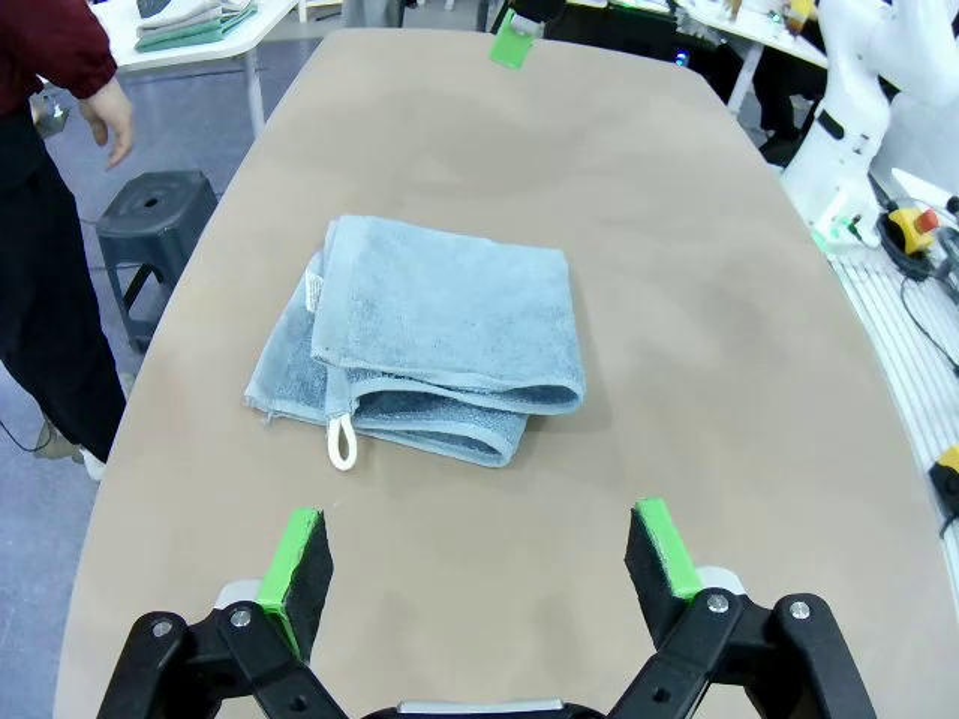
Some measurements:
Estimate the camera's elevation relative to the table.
28.2 cm
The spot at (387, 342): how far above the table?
2.3 cm
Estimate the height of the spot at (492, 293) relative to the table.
2.1 cm
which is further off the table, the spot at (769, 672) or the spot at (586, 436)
the spot at (769, 672)
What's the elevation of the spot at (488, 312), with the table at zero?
2.1 cm
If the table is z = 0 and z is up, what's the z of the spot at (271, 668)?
18.9 cm
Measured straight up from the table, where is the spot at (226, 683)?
17.1 cm
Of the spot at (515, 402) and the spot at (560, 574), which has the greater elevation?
the spot at (515, 402)
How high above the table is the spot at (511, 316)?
2.2 cm
